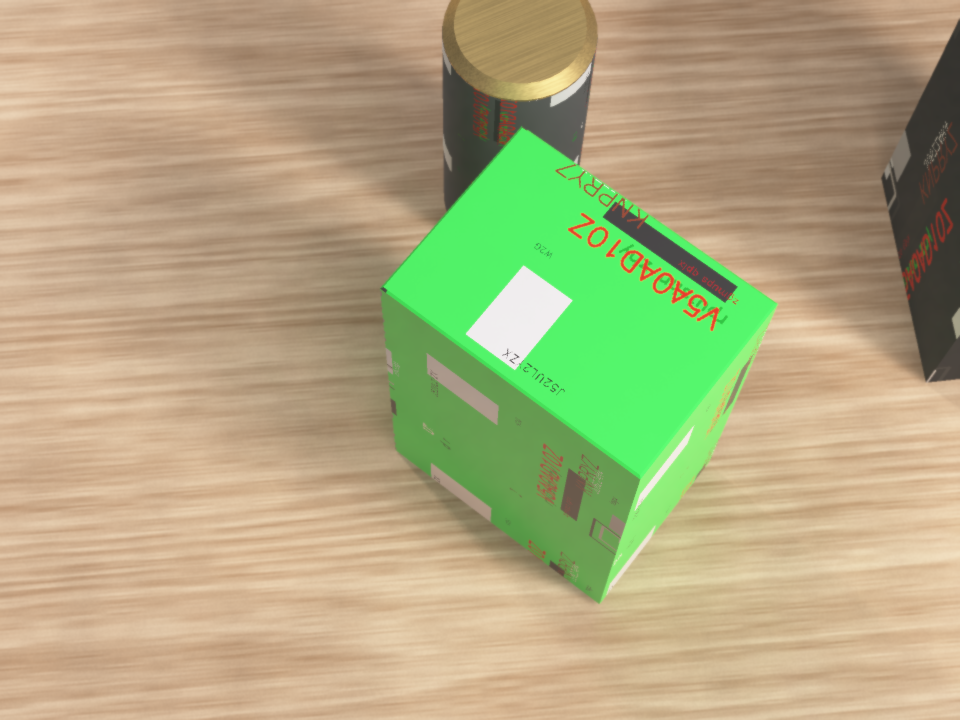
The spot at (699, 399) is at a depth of 53.7 centimetres.
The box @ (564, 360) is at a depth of 54.0 centimetres.
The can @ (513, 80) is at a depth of 60.3 centimetres.
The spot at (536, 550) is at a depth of 67.5 centimetres.
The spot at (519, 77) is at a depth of 60.4 centimetres.
